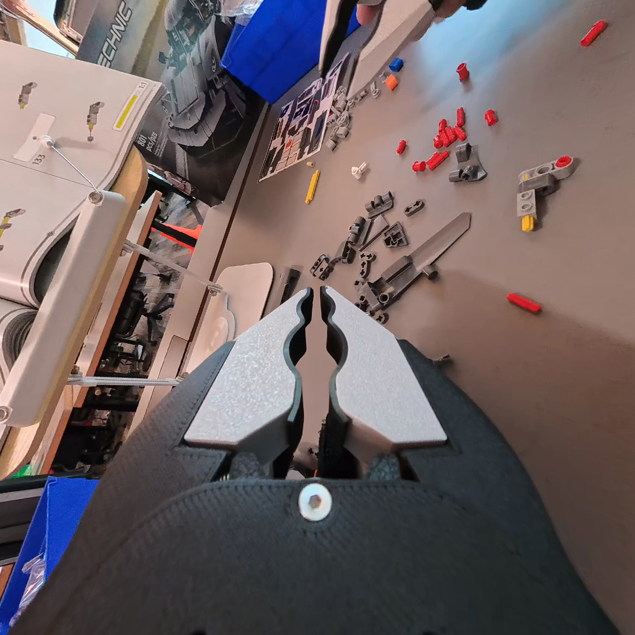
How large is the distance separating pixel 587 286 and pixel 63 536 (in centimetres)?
55.9

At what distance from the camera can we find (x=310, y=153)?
35.7cm

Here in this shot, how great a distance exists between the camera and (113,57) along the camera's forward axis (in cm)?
40.7

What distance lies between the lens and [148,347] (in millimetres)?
3481

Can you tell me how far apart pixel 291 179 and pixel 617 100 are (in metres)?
0.316

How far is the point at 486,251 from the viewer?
6.44 inches

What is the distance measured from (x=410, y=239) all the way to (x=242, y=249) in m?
0.294

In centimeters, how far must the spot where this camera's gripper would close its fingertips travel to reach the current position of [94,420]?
512.1

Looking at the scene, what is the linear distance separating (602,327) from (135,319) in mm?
3561

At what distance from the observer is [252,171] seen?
0.495m

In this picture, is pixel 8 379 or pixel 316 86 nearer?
pixel 8 379

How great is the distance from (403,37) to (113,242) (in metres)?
0.274

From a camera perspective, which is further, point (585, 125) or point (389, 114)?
point (389, 114)

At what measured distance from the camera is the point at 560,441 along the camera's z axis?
0.118 m

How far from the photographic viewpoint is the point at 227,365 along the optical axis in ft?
0.277

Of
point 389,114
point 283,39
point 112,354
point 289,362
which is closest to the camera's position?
point 289,362

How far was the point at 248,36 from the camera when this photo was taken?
40.3cm

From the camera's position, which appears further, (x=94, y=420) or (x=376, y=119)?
(x=94, y=420)

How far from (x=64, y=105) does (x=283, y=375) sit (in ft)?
1.224

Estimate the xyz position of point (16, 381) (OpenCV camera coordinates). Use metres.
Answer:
(-0.237, 0.050, 0.209)

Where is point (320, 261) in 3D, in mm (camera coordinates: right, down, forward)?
(3, -56, 264)

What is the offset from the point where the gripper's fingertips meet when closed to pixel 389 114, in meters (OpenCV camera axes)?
(0.072, -0.187, 0.114)

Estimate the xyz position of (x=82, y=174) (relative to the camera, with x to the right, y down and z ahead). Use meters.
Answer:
(-0.215, -0.131, 0.244)

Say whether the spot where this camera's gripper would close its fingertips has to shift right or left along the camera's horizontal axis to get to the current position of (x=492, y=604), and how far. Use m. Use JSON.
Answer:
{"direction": "right", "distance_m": 0.025}

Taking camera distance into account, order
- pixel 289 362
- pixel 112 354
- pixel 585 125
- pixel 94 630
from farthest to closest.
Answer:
pixel 112 354, pixel 585 125, pixel 289 362, pixel 94 630

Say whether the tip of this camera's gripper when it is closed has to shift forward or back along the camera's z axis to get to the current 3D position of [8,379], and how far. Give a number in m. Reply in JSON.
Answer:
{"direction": "forward", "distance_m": 0.060}

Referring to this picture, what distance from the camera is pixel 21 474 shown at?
5.013 ft
